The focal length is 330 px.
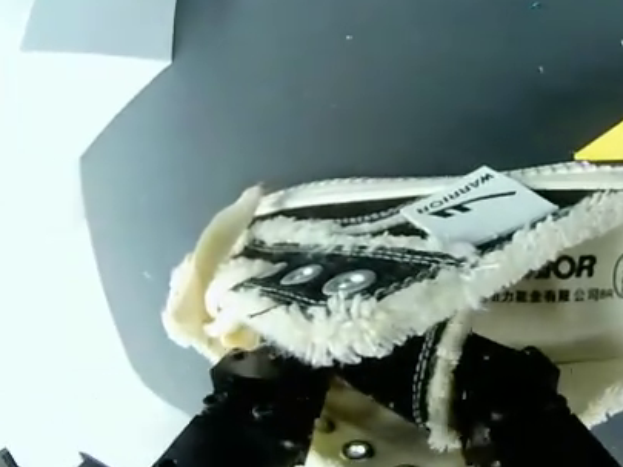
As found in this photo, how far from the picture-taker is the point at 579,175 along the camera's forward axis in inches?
3.30

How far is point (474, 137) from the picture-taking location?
120 millimetres

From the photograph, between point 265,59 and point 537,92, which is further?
point 265,59

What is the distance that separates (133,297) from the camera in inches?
14.99

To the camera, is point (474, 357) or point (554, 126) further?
point (554, 126)

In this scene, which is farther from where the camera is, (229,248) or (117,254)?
(117,254)

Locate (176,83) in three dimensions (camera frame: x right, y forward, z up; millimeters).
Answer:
(-119, 235, 119)

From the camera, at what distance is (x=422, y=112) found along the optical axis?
131mm

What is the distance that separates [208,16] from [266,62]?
0.088m

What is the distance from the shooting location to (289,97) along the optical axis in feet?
0.560

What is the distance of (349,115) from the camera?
0.152m

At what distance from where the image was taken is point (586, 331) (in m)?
0.085

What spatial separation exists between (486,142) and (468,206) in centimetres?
5.0

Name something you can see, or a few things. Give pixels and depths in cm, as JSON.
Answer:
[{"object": "tongue", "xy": [474, 208], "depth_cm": 8.5}]

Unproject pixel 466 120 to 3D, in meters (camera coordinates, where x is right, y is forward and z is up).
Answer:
(0.064, 0.120, 0.048)

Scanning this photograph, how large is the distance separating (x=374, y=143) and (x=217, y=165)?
0.118 meters

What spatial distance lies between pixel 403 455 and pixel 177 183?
245 millimetres

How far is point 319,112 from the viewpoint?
0.162 meters
